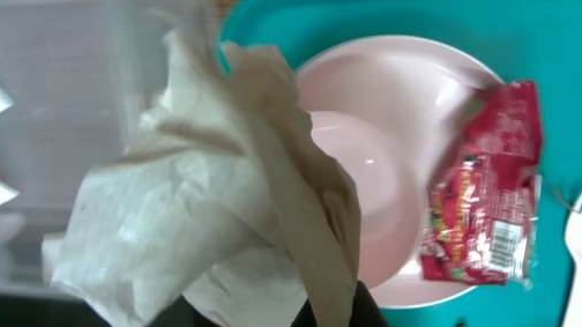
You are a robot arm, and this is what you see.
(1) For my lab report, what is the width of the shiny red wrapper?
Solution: 5.6cm.
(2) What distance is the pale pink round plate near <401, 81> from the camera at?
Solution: 24.0cm.
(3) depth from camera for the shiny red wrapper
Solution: 23.6cm.
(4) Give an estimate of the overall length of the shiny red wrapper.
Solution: 12.6cm.
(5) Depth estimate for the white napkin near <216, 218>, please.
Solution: 10.5cm.
